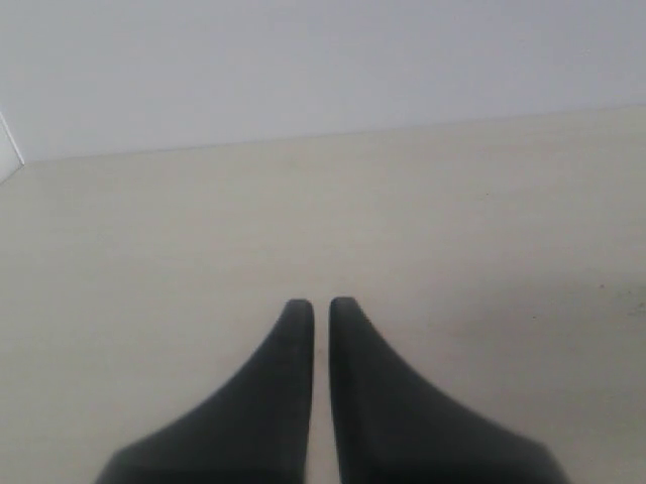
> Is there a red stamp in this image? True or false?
False
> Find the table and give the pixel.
[485, 223]
